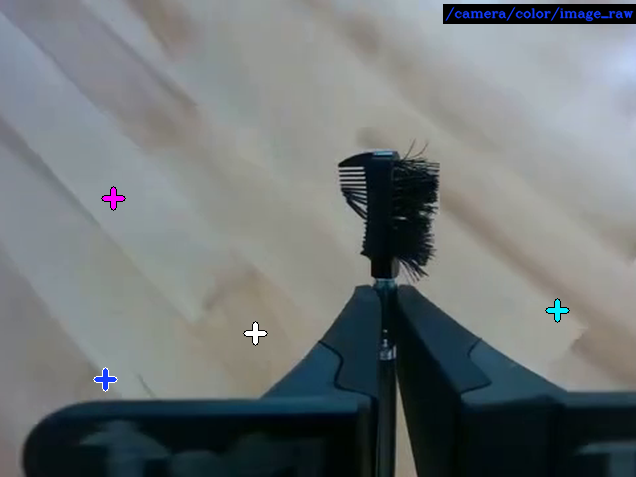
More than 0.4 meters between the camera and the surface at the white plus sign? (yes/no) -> No
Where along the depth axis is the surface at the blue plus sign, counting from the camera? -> About 0.219 meters
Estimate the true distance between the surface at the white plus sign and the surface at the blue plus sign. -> About 0.076 meters
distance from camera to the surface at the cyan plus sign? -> About 0.200 meters
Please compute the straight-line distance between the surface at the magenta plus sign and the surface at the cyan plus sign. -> About 0.242 meters
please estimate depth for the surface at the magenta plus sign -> About 0.250 meters
